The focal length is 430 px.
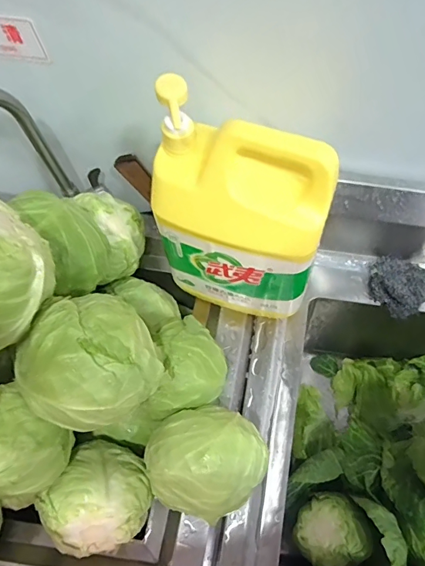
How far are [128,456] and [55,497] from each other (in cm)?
9.3

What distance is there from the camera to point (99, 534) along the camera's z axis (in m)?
0.474

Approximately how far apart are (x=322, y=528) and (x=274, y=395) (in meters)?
0.245

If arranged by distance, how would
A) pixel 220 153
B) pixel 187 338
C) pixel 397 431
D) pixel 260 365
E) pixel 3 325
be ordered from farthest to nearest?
pixel 397 431 → pixel 260 365 → pixel 187 338 → pixel 220 153 → pixel 3 325

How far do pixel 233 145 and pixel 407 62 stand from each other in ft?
0.790

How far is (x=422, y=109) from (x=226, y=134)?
0.869 ft

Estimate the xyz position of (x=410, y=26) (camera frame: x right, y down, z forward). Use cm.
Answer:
(21.6, -26.9, 49.6)

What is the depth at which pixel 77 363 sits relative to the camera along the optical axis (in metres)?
0.389

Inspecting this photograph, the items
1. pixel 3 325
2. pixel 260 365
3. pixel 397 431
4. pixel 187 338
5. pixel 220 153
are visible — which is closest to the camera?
pixel 3 325

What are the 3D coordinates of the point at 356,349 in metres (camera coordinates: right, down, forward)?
(0.310, 0.144, 0.871)

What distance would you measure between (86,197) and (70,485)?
0.370 meters

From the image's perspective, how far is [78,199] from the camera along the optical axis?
61.8cm

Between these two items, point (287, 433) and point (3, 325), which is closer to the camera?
point (3, 325)

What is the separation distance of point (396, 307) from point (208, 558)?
447 millimetres

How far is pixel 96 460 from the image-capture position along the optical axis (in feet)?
1.631

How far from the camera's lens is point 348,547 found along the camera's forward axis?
576 millimetres

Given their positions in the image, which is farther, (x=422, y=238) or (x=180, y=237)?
(x=422, y=238)

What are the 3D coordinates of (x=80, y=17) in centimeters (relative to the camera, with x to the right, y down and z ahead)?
(-13.1, -26.9, 53.3)

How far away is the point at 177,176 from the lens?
483mm

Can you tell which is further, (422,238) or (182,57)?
(422,238)

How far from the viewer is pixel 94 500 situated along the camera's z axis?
0.462 meters

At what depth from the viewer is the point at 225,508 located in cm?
42.8

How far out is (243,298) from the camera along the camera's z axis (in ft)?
1.976
